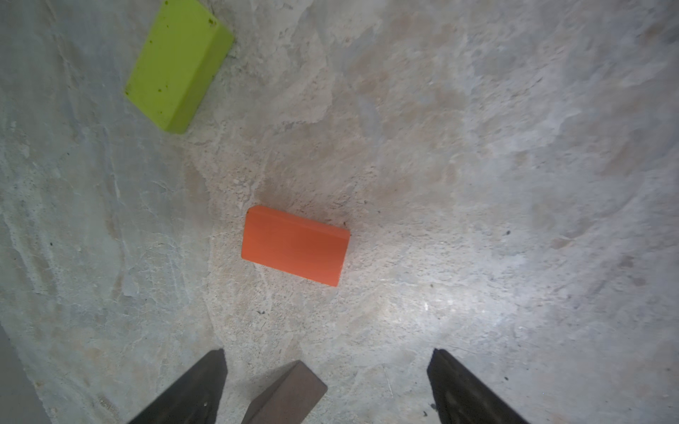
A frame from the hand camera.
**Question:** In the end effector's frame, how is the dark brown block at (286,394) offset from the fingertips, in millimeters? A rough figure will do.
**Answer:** Left by 28 mm / down by 88 mm / forward by 40 mm

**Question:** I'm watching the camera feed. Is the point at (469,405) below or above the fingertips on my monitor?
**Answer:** Below

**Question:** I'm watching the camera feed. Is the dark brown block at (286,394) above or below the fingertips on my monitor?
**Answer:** Below

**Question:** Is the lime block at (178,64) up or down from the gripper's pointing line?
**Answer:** Up

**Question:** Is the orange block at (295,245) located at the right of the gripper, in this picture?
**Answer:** No

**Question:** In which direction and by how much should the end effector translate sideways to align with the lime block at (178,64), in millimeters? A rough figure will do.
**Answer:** Left by 75 mm

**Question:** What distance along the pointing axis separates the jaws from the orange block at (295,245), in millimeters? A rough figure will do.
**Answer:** Approximately 56 mm

